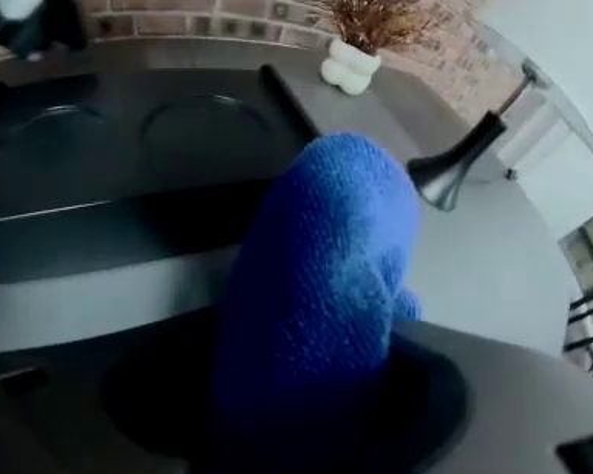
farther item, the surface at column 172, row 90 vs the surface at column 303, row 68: the surface at column 303, row 68
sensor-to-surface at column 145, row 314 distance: 14 centimetres
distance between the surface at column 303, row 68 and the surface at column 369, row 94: 14 centimetres
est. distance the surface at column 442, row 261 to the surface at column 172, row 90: 32 centimetres
